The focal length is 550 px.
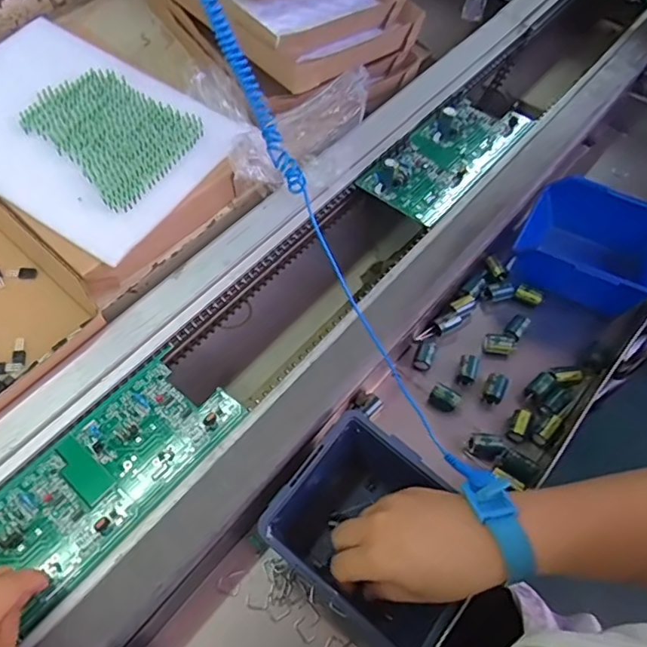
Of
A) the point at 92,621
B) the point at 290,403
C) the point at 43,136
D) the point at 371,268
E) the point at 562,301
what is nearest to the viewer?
the point at 92,621

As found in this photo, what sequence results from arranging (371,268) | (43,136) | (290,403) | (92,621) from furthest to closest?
(371,268) → (43,136) → (290,403) → (92,621)

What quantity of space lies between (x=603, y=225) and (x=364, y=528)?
0.43m

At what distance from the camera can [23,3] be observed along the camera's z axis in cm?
66.0

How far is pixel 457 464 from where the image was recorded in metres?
0.39

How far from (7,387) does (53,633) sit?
7.82 inches

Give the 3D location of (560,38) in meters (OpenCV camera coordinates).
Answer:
(0.437, -0.533, 1.083)

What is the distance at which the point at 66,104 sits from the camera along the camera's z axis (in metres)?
0.55

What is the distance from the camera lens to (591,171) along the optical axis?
80.7 centimetres

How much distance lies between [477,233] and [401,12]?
1.082 ft

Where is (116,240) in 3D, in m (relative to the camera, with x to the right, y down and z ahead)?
(-0.193, -0.077, 0.492)

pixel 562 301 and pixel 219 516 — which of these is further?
pixel 562 301

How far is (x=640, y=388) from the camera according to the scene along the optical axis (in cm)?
146.8

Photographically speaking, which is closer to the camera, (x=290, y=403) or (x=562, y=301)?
(x=290, y=403)

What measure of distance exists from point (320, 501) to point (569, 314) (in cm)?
31.9

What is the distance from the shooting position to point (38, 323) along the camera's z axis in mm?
472

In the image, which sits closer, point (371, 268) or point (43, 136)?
point (43, 136)

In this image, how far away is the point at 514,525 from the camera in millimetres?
359

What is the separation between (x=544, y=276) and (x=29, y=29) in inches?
25.09

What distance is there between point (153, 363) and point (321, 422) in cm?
15.4

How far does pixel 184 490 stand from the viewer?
400 millimetres

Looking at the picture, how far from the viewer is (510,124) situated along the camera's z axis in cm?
67.6

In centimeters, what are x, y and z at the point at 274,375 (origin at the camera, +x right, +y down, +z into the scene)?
(-5.4, 5.5, 58.1)
